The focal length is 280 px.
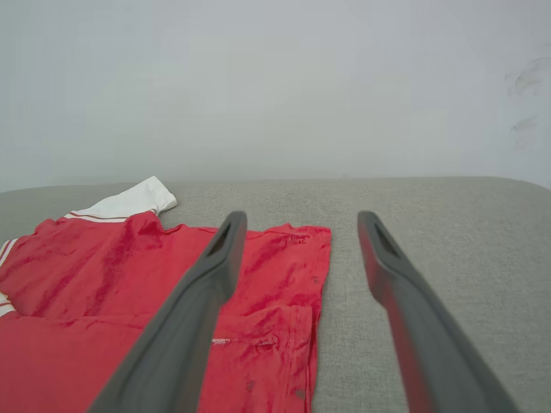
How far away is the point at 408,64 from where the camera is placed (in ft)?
1.60

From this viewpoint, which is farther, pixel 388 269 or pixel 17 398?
pixel 17 398

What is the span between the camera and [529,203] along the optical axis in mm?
350

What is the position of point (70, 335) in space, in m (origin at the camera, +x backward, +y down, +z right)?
(-0.263, 0.117, -0.186)

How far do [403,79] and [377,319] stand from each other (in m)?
0.46

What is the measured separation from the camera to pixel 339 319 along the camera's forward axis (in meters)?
0.24

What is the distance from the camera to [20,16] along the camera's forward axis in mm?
572

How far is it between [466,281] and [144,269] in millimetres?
338

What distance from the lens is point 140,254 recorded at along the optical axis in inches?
13.45

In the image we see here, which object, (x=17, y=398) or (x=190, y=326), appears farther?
(x=17, y=398)

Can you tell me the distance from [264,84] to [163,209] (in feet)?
1.03

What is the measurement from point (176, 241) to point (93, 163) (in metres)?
0.56

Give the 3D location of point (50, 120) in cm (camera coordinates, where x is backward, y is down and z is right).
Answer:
(-70.4, -21.1, -54.8)

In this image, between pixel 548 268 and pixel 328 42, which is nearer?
pixel 548 268

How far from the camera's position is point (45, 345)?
0.847ft

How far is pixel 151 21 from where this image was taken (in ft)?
1.75

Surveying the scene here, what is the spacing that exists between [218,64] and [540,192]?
1.955 feet

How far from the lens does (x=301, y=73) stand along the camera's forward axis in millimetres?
533

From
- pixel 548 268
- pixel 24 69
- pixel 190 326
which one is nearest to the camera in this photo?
pixel 190 326

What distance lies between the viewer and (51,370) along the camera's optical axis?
0.24 meters

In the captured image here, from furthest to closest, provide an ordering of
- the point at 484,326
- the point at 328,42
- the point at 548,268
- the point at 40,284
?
the point at 328,42 → the point at 40,284 → the point at 548,268 → the point at 484,326

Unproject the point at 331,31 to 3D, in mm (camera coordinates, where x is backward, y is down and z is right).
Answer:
(-485, -312, 99)

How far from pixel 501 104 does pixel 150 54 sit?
2.275 feet
